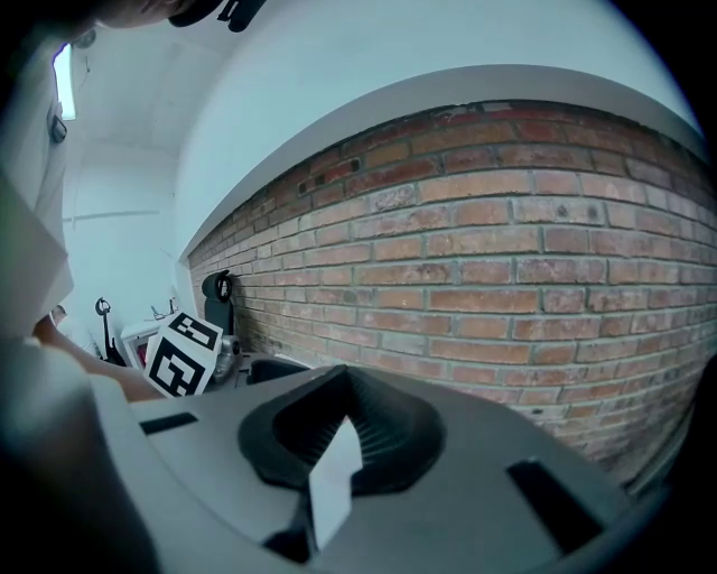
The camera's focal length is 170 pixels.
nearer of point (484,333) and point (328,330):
point (484,333)
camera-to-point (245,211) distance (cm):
66.6
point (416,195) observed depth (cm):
32.7
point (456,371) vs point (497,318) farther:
point (456,371)
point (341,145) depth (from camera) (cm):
38.3
